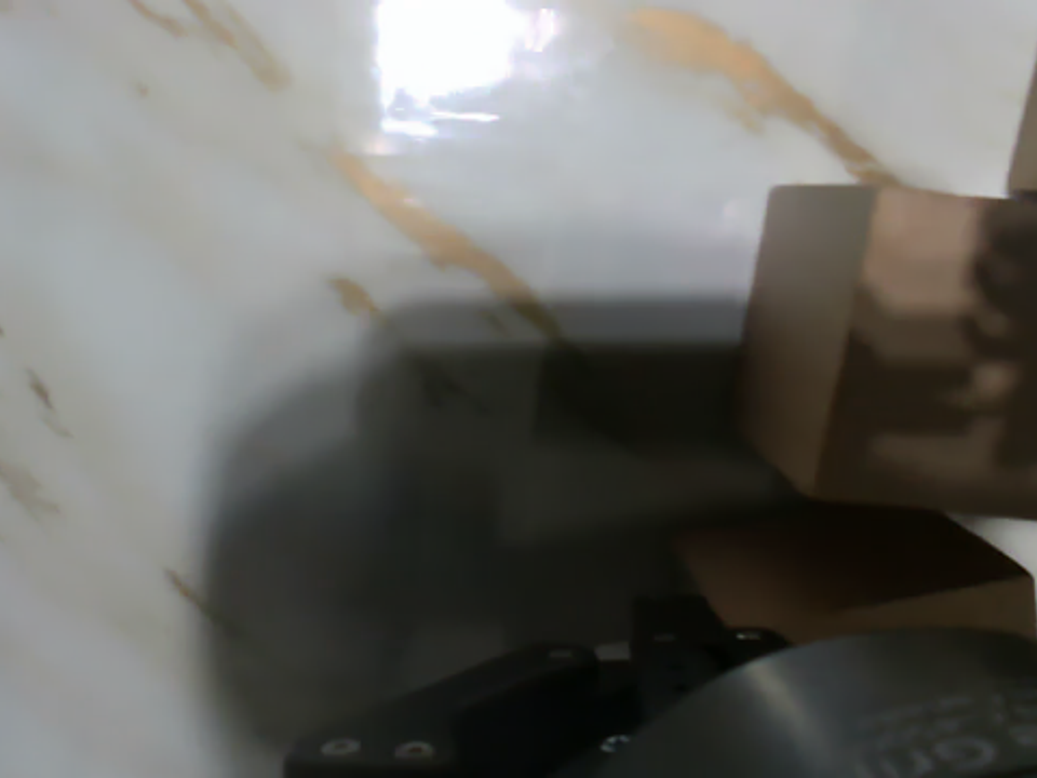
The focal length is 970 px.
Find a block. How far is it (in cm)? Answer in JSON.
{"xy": [962, 355], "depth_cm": 17.7}
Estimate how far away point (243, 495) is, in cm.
23.8
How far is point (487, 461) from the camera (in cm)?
23.9
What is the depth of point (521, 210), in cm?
22.6
